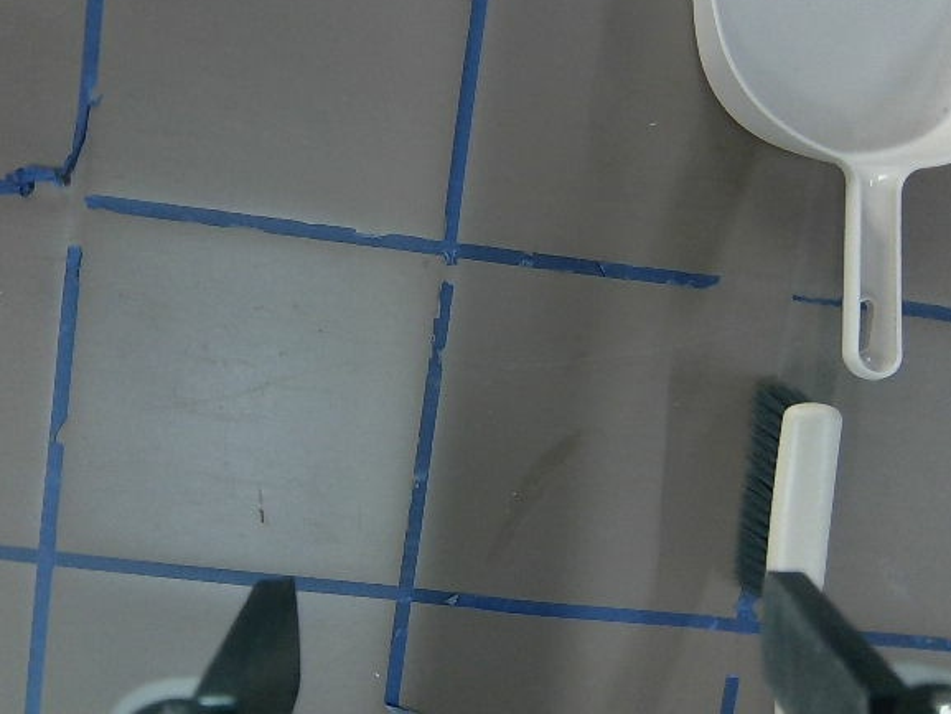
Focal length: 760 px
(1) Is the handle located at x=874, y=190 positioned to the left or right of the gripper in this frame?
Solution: Right for the handle located at x=874, y=190.
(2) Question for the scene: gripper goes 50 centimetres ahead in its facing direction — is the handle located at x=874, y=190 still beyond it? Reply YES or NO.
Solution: NO
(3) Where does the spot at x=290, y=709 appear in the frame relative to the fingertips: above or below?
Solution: In the frame, the spot at x=290, y=709 is below the fingertips.
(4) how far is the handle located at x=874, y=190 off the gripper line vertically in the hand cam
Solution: Just 10.1 centimetres up.
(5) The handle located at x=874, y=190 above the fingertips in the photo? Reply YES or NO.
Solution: YES.
